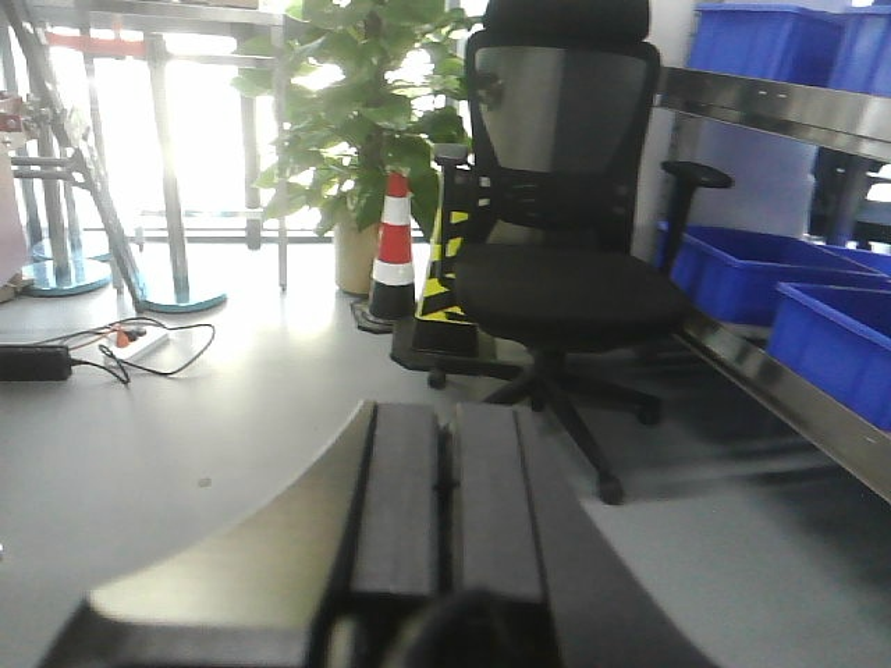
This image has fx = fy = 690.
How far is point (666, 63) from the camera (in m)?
1.777
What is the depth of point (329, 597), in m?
0.067
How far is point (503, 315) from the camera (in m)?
1.374
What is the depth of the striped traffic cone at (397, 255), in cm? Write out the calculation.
Actual span ~ 41.4 cm
Endpoints: (378, 332), (410, 208)
Apparent span = sqrt((410 - 378)**2 + (332 - 208)**2) = 128 px
Depth = focal length * actual span / apparent span = 690 * 41.4 / 128 = 223.2 cm
